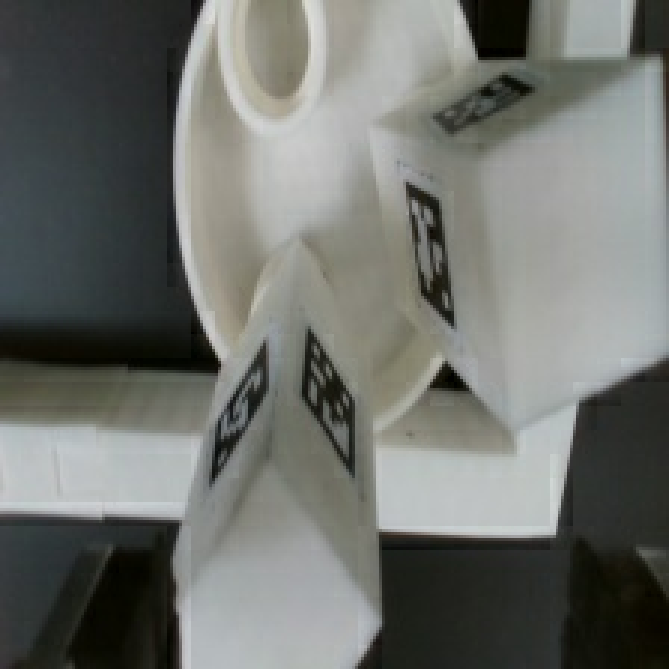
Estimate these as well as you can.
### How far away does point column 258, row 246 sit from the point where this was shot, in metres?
Looks like 0.18 meters.

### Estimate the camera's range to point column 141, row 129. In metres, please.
0.18 meters or so.

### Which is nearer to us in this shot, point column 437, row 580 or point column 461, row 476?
point column 461, row 476

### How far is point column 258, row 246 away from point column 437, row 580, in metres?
Just about 0.12 meters.

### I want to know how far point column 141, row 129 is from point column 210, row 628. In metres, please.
Just about 0.12 meters.

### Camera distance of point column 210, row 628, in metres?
Around 0.10 meters.

